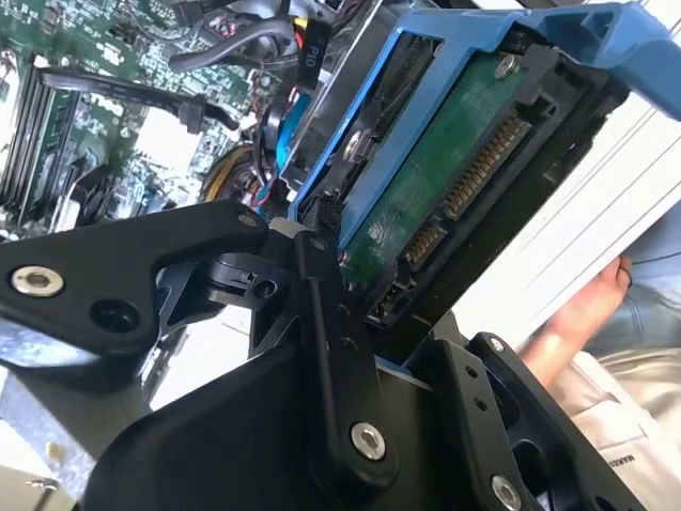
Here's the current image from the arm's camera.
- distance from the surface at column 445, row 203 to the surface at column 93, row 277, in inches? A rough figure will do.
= 3
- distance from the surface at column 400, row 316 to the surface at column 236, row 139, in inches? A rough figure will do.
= 8
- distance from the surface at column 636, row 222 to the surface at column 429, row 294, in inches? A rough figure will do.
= 17
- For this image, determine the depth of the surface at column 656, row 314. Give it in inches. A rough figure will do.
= 26
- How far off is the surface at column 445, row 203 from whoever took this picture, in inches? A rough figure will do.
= 4
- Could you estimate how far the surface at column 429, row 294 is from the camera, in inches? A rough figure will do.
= 4
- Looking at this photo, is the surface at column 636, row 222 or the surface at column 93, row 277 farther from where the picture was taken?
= surface at column 636, row 222
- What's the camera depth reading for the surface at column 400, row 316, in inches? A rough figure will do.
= 4
